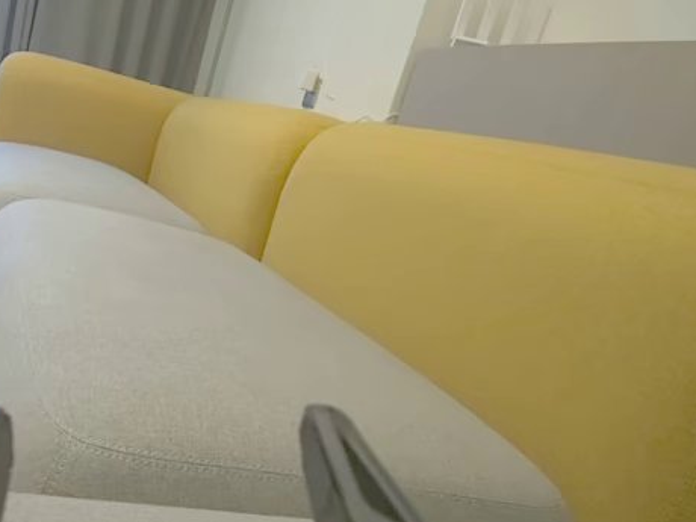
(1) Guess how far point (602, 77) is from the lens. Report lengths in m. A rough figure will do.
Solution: 1.44 metres
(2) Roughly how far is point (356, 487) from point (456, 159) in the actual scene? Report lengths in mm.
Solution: 1171 millimetres
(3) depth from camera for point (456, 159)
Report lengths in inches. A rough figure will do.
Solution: 49 inches
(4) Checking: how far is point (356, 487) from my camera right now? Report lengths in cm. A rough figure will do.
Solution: 9 centimetres
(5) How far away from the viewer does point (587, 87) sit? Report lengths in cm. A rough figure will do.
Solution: 147 centimetres
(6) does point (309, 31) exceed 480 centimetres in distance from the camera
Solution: no
